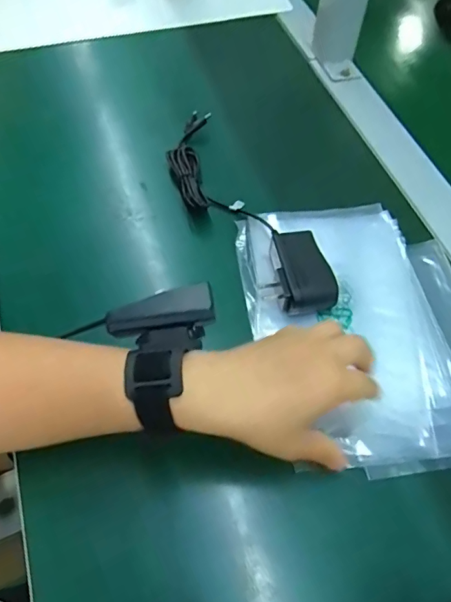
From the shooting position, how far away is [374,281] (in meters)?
0.409

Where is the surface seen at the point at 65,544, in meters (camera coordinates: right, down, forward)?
(-0.124, 0.188, 0.340)

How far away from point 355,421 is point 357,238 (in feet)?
0.584

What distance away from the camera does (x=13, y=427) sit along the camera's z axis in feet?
0.921

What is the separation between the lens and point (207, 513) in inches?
14.41

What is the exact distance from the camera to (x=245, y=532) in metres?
0.360

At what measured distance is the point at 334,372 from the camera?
0.285 metres

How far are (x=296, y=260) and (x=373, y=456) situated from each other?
16.7 centimetres

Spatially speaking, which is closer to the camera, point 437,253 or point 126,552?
point 126,552

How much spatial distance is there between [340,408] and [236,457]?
0.324 feet

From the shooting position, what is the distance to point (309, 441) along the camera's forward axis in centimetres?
28.3

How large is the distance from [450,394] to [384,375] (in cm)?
5.2

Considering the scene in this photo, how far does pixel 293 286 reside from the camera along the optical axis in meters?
0.377

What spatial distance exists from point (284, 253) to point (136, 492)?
0.771 feet

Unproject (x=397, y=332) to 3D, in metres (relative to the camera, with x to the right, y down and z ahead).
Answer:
(0.144, 0.027, 0.386)

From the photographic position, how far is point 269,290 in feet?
1.287

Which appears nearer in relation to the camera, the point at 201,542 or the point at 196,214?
the point at 201,542

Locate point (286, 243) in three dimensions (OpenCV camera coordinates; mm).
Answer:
(53, -49, 405)

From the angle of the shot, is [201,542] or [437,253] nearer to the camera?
[201,542]

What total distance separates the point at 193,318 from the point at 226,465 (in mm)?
151

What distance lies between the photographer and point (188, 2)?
73.2 centimetres
